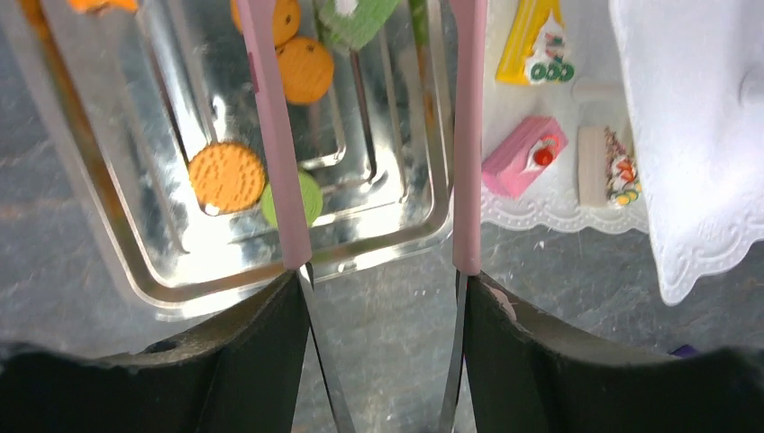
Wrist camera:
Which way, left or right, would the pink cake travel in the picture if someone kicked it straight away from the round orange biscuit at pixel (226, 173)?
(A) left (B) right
B

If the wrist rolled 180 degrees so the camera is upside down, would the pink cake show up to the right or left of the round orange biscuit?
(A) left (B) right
A

